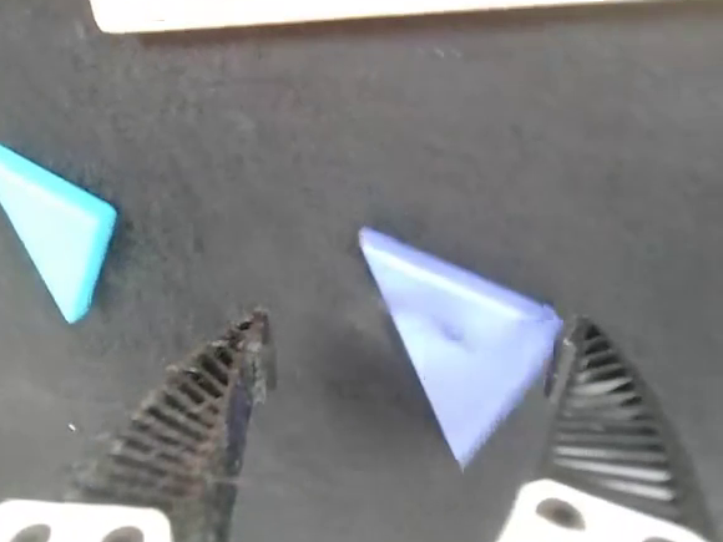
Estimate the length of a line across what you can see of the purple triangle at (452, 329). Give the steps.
Actual span ≈ 3.2 cm
Endpoints: (407, 350), (526, 297)
Span in the image = √((526 - 407)² + (350 - 297)²) = 130 px
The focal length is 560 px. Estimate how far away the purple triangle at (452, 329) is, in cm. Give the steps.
Depth = focal length × actual span / span in the image = 560 × 3.2 / 130 = 13.8 cm
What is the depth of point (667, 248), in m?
0.118
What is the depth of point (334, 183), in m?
0.128
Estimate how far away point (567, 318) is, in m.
0.131
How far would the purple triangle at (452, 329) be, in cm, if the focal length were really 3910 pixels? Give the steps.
Depth = focal length × actual span / span in the image = 3910 × 3.2 / 130 = 96.2 cm
